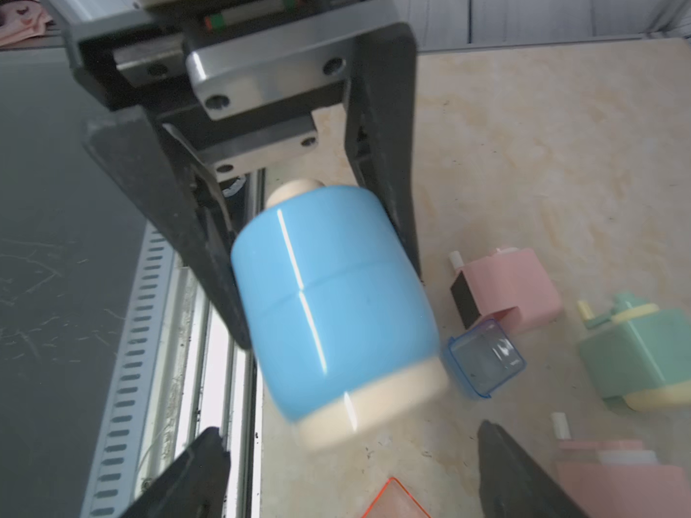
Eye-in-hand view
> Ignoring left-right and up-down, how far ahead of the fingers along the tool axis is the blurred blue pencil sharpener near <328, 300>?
1.4 centimeters.
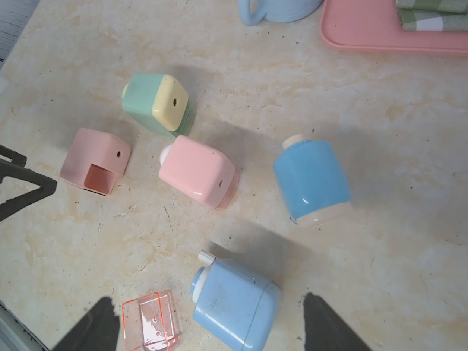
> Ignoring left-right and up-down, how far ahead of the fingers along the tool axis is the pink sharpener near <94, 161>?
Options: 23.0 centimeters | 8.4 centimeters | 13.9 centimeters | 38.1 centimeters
23.0 centimeters
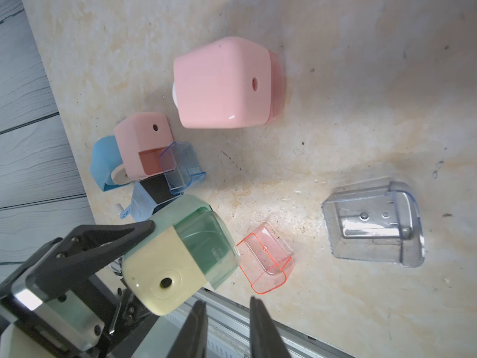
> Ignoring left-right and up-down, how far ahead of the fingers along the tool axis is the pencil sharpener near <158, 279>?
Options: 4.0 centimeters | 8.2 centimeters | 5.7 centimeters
4.0 centimeters
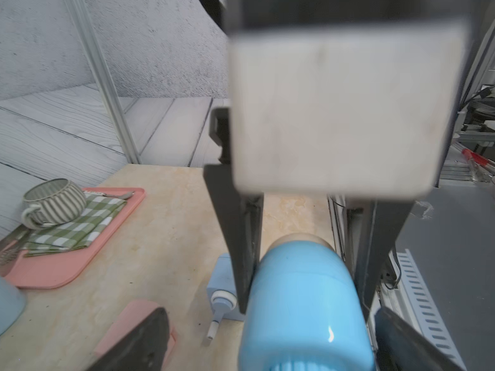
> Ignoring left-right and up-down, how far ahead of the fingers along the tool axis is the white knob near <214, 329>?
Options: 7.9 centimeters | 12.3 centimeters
12.3 centimeters
